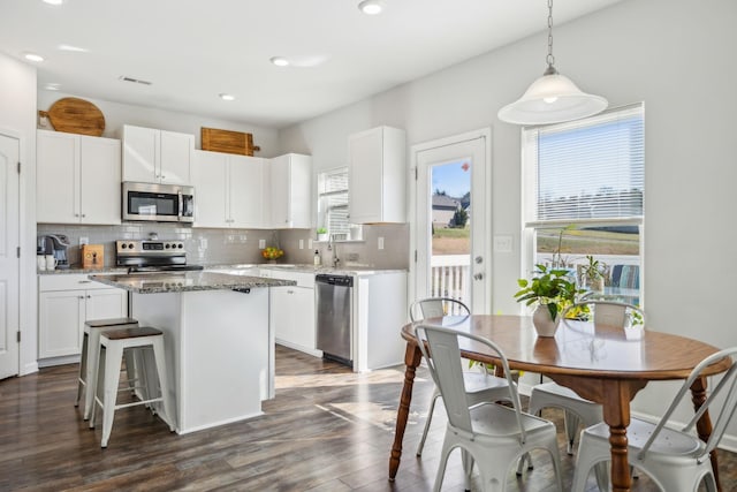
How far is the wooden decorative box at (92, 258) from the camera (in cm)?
519.1
